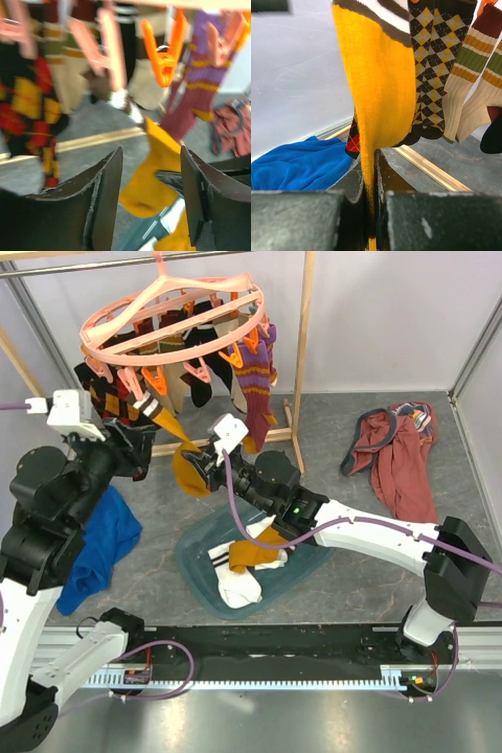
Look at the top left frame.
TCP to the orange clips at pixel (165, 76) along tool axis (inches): 2.6
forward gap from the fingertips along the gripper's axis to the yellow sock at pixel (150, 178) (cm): 3.6
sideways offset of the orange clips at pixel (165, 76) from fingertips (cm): right: 1.2
